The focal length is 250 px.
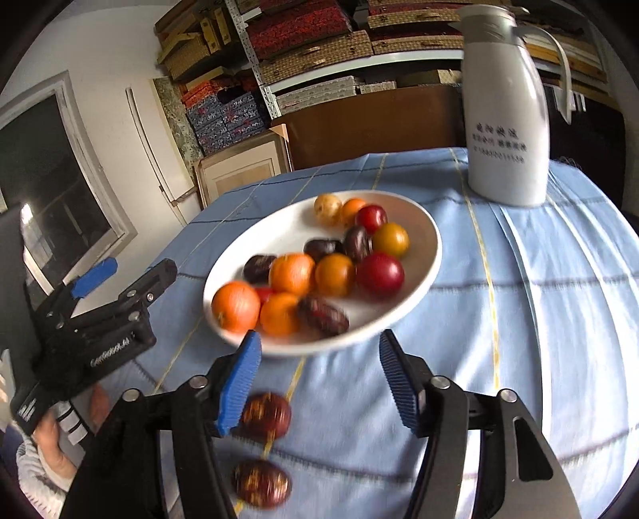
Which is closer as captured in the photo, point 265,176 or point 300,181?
point 300,181

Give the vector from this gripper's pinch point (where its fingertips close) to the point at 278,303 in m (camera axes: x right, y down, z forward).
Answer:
(-0.035, -0.011, 0.063)

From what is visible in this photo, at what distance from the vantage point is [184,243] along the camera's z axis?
475 millimetres

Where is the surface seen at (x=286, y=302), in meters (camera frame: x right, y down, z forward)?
(-0.028, 0.024, 0.194)

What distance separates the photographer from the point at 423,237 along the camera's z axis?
0.754 ft

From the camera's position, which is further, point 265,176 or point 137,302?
point 265,176

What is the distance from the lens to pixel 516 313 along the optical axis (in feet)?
0.521

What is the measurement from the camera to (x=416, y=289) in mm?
170

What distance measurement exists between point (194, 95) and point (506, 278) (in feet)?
5.651

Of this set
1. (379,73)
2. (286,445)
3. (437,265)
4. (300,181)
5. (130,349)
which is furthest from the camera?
(379,73)

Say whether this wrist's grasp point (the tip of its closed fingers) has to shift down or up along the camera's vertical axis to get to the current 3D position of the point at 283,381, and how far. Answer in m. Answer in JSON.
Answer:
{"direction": "down", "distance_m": 0.053}

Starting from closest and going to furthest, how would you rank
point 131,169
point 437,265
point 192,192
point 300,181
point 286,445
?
point 286,445
point 437,265
point 300,181
point 131,169
point 192,192

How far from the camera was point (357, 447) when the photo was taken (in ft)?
0.430

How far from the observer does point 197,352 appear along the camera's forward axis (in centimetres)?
23.6

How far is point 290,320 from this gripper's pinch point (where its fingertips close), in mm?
64

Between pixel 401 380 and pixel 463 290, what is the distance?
153 mm

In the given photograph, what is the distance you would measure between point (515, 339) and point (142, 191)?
154.5 cm

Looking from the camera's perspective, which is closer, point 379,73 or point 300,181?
point 300,181

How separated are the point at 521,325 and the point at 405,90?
3.461 ft

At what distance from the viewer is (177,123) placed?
3.745 ft

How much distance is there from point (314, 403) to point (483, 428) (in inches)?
5.16

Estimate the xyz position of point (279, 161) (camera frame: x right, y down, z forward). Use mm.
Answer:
(-207, -545, 1117)

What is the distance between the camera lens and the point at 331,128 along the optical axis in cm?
100.5

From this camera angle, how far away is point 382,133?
3.118 ft

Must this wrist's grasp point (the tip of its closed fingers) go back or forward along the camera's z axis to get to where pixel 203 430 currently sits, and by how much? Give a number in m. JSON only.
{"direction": "back", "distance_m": 0.077}

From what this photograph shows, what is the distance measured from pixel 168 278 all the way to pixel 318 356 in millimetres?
132

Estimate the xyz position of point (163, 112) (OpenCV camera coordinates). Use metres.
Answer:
(-0.950, -0.963, 1.022)
